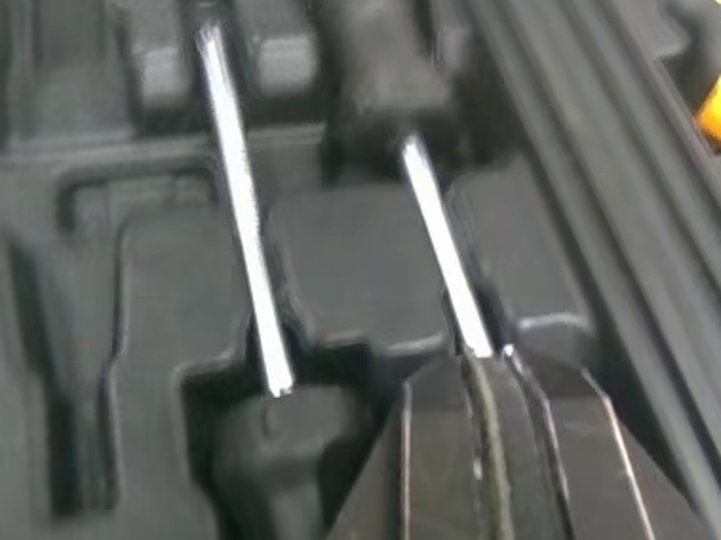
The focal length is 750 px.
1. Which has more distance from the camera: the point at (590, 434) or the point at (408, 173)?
the point at (408, 173)
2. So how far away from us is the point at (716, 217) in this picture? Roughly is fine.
4in
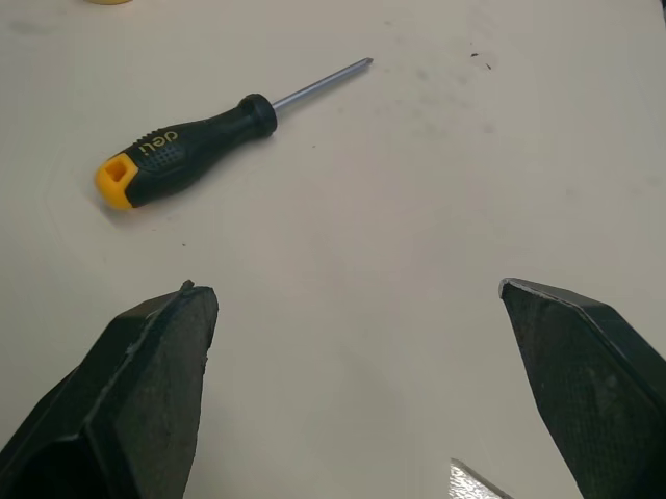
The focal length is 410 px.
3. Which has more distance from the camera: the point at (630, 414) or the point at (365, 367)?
the point at (365, 367)
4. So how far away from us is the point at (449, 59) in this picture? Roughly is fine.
9in
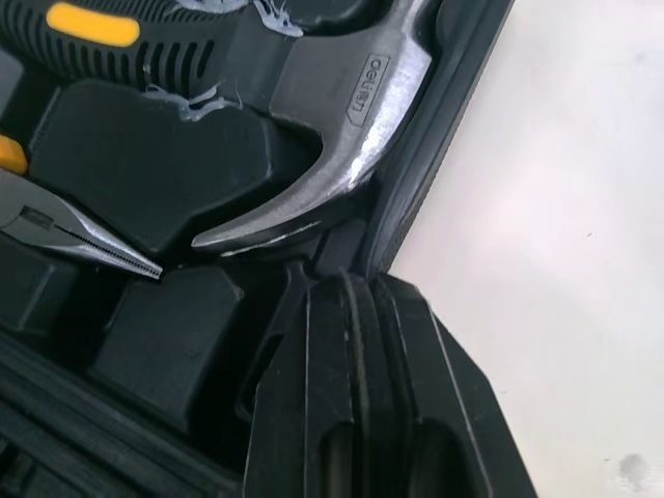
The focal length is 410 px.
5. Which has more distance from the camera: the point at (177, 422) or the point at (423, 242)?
the point at (423, 242)
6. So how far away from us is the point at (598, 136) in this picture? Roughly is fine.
5in
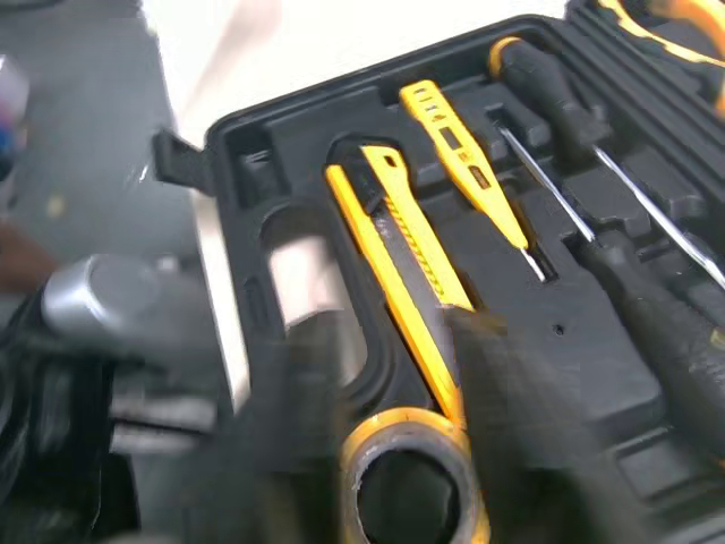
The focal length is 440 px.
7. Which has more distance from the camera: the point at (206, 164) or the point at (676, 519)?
the point at (206, 164)
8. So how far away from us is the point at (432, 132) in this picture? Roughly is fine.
8in
